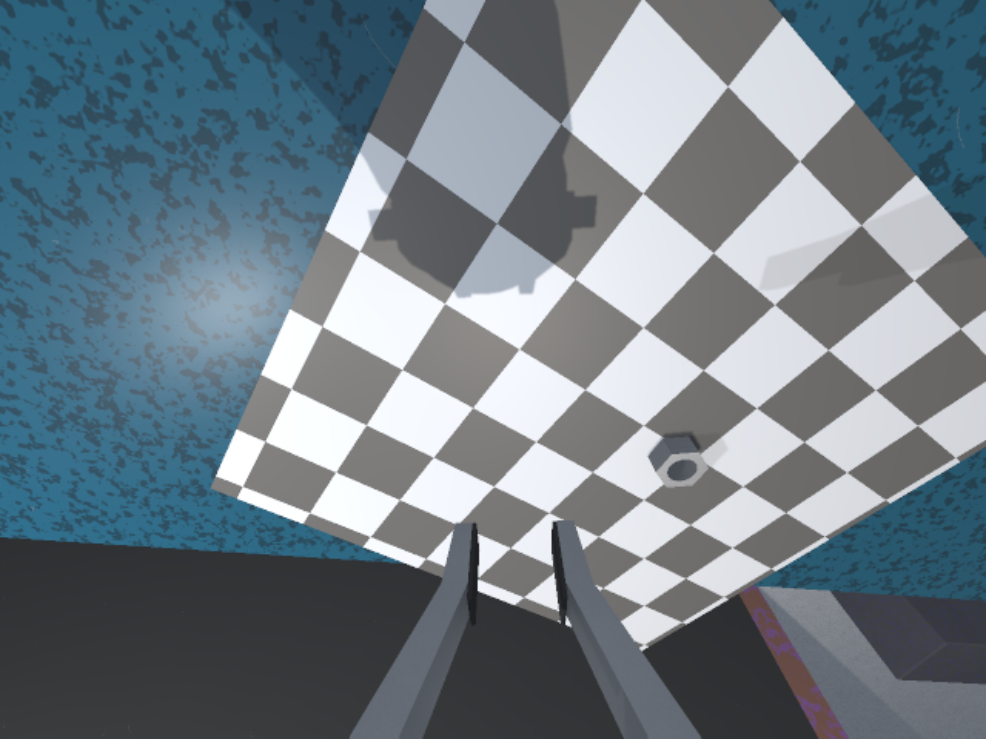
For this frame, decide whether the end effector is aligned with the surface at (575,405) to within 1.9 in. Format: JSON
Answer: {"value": false}
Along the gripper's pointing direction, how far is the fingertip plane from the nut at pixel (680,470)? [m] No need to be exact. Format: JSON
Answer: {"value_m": 0.13}
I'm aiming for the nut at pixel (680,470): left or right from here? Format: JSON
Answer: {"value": "right"}
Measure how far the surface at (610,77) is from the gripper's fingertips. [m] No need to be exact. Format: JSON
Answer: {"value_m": 0.20}
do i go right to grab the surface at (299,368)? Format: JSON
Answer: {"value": false}
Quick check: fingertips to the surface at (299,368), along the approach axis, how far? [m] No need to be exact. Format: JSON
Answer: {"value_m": 0.13}
